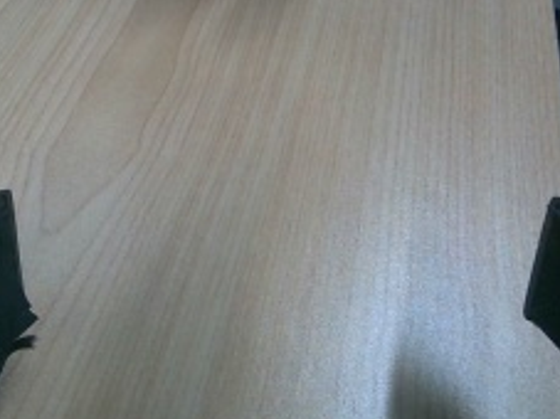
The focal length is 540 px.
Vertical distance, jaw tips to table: 0.017m
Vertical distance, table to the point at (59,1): 0.000m
